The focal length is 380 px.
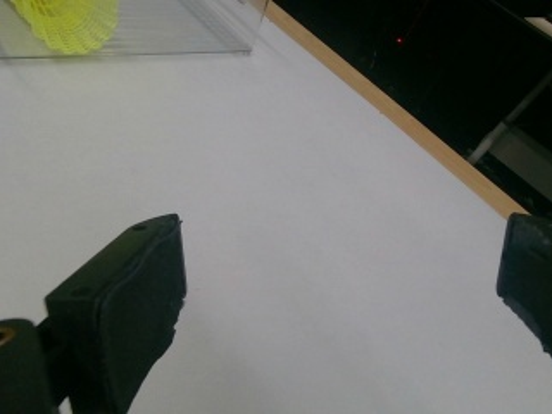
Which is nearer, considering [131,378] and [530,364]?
[131,378]

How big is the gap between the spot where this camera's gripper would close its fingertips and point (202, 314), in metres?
0.121

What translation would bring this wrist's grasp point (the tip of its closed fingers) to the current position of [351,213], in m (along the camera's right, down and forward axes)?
(0.042, -0.002, 0.188)

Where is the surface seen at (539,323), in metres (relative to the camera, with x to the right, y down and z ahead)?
(0.057, 0.025, 0.077)

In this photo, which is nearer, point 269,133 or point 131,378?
point 131,378

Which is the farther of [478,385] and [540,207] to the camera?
[540,207]

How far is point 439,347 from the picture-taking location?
239mm

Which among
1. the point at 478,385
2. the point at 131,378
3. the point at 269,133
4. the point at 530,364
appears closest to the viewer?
the point at 131,378

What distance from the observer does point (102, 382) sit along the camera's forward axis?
6.4cm

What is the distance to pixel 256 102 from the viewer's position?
357mm

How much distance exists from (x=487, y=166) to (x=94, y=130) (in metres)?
1.680

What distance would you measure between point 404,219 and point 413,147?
127 mm

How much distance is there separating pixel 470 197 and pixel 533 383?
0.192 m

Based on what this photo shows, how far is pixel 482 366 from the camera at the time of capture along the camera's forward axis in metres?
0.240

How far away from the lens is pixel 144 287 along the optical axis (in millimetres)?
76

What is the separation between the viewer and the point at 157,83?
0.324 m

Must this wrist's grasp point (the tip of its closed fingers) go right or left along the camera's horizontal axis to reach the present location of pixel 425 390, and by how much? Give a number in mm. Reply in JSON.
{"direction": "right", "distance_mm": 70}

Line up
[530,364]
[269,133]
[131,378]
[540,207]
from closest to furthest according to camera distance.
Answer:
1. [131,378]
2. [530,364]
3. [269,133]
4. [540,207]

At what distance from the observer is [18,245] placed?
197 millimetres

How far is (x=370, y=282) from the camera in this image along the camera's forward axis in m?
0.257

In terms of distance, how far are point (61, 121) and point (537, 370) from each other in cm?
37.4

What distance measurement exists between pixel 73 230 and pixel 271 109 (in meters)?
0.209

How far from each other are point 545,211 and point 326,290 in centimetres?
167.3

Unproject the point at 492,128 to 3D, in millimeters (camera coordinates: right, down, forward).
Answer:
(899, -326, 1478)

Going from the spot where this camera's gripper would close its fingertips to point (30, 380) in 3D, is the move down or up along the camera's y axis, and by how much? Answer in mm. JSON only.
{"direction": "down", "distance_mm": 17}

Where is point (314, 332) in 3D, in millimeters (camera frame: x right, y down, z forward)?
(23, 73, 218)

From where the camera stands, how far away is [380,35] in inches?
65.03
